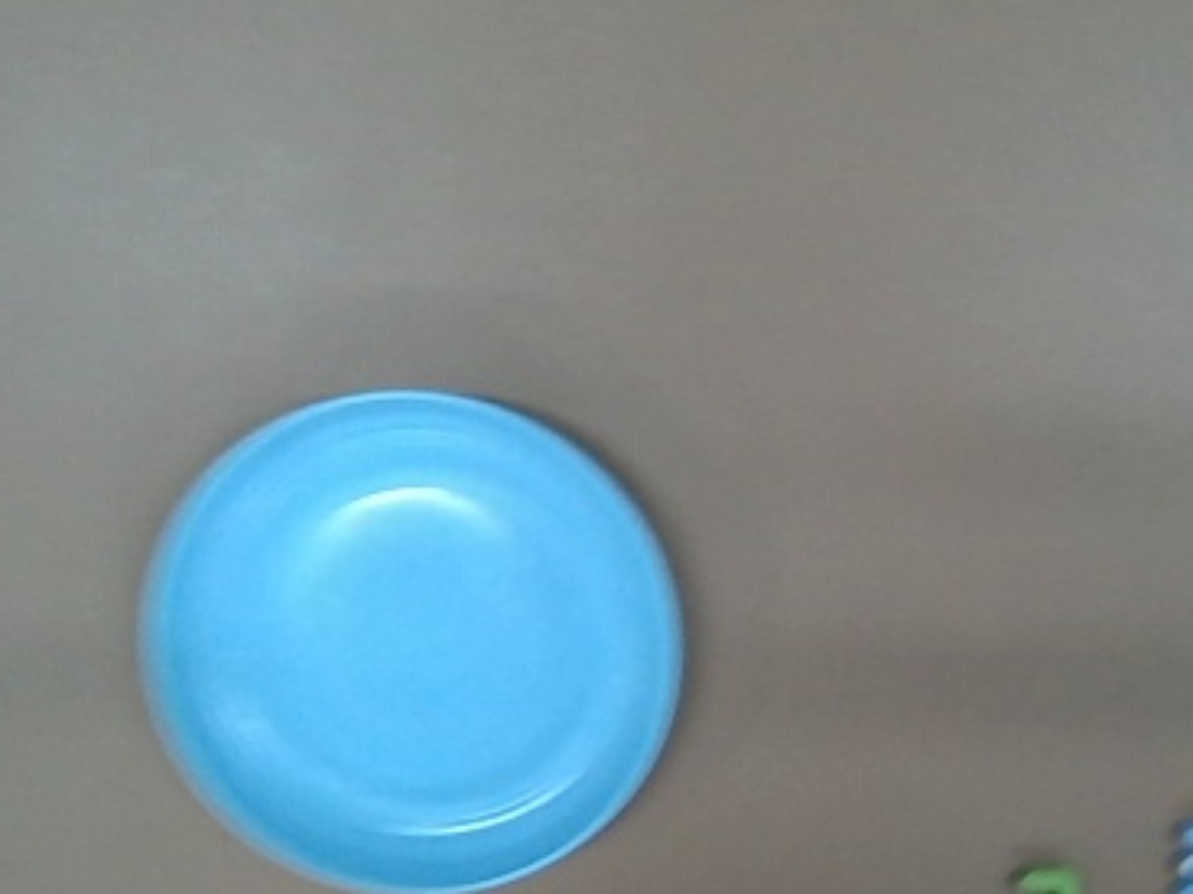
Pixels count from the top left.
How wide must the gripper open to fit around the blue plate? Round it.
8 in.
